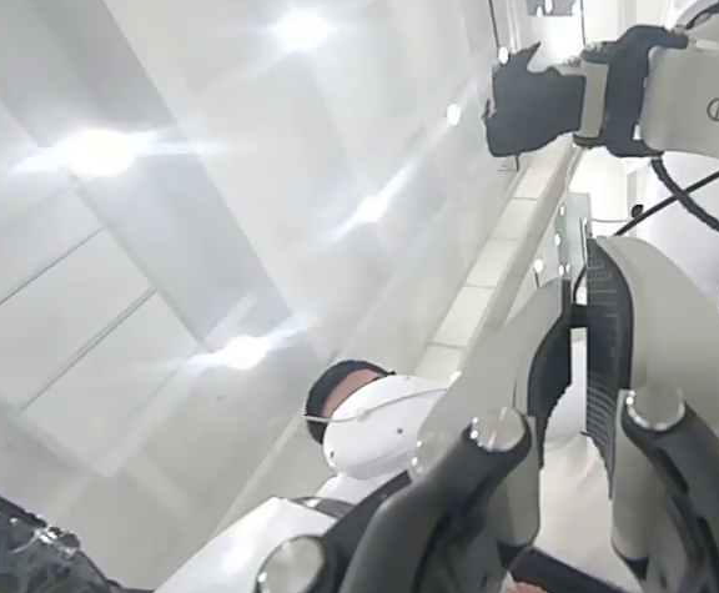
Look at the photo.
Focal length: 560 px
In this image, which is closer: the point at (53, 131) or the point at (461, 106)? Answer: the point at (53, 131)
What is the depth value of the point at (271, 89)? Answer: 4.87 metres
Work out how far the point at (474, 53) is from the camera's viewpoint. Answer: 5.88 metres
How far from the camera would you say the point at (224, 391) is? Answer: 5.23 metres
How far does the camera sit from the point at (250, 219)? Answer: 4.91 metres
